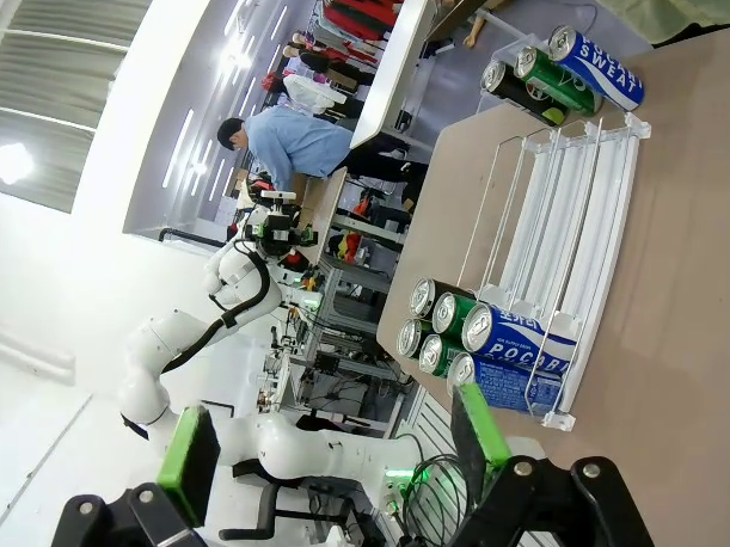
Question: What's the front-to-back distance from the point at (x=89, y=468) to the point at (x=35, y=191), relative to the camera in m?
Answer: 0.73

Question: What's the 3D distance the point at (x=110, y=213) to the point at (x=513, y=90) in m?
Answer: 4.11

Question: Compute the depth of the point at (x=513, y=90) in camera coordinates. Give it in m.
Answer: 0.69

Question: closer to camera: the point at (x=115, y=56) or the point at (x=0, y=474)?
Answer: point at (x=0, y=474)

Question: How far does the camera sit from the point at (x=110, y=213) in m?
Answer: 3.74

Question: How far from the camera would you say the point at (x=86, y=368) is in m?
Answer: 3.78

